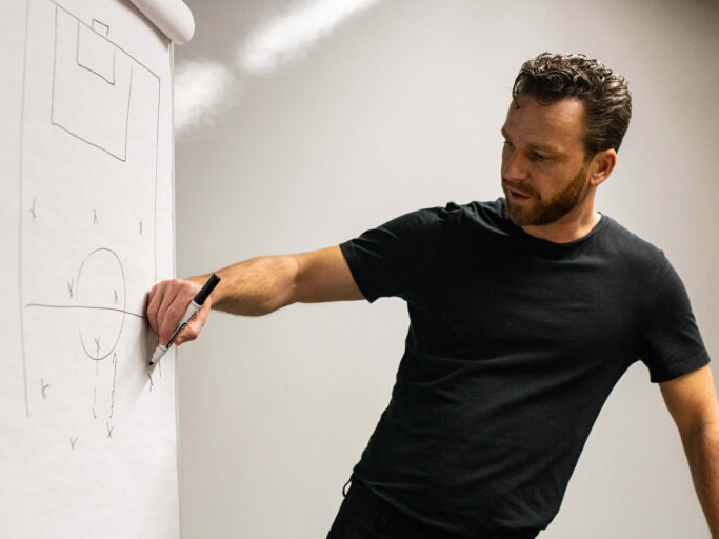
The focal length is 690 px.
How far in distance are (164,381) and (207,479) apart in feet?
3.17

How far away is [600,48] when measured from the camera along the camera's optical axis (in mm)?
2065

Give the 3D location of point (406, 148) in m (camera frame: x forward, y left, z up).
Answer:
(1.91, -0.13, 0.34)

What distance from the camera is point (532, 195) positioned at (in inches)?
45.1

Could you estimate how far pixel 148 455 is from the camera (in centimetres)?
83

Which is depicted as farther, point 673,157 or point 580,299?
point 673,157

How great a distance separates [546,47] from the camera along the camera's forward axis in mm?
2034

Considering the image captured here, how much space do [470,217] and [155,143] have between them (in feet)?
1.87

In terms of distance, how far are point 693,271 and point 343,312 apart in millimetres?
1105

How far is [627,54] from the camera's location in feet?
6.86

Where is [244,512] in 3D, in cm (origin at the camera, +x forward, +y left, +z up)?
(175, 29, -62)

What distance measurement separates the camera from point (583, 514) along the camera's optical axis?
1966mm

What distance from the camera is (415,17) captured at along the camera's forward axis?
76.8 inches

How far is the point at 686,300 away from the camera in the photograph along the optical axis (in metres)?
1.21

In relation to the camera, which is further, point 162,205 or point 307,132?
point 307,132

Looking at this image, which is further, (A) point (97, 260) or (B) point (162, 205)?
(B) point (162, 205)

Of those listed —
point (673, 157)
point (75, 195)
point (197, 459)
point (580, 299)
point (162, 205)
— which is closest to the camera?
point (75, 195)

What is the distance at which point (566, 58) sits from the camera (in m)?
1.20

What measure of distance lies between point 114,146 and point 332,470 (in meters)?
1.25

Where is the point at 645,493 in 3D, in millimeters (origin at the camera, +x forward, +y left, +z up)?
(2013, -842, -658)

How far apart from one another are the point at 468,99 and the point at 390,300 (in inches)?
24.5

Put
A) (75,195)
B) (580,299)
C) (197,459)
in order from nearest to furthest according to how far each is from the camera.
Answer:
(75,195) → (580,299) → (197,459)

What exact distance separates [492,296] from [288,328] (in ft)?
2.53
